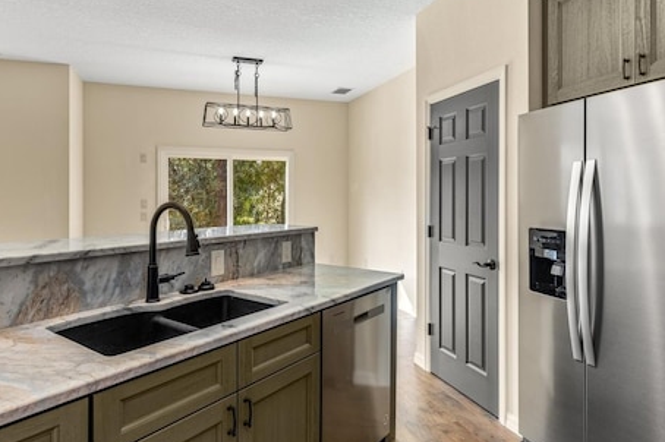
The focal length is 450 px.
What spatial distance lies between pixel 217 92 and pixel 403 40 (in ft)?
9.94

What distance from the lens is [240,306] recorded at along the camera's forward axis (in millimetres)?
2060

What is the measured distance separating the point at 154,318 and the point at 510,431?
2087 mm

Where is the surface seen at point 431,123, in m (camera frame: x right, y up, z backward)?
(0.74, 0.74, -3.44)

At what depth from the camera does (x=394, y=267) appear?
559 cm

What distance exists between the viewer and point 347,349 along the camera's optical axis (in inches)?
81.3

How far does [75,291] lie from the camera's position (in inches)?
65.8

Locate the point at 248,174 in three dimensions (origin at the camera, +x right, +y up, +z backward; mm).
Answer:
(-1216, 670, -6444)

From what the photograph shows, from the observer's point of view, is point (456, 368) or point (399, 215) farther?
point (399, 215)

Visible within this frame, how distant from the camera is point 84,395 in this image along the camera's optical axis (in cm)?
109

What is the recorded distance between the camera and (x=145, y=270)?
1.90 metres

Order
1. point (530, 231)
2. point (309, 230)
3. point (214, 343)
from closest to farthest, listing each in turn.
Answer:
point (214, 343)
point (530, 231)
point (309, 230)

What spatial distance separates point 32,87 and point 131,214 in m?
1.86

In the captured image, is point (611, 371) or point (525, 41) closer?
point (611, 371)

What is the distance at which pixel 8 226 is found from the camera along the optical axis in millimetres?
4528

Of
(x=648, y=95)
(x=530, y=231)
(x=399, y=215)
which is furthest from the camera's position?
(x=399, y=215)

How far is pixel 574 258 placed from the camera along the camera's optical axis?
2049 millimetres

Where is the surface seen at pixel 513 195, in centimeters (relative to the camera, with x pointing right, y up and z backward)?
(104, 15, -266)

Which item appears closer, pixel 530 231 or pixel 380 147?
pixel 530 231

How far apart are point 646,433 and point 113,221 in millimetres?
5611

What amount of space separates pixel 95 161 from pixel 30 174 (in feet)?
3.30

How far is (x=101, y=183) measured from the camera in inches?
220

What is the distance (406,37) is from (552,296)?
2718mm
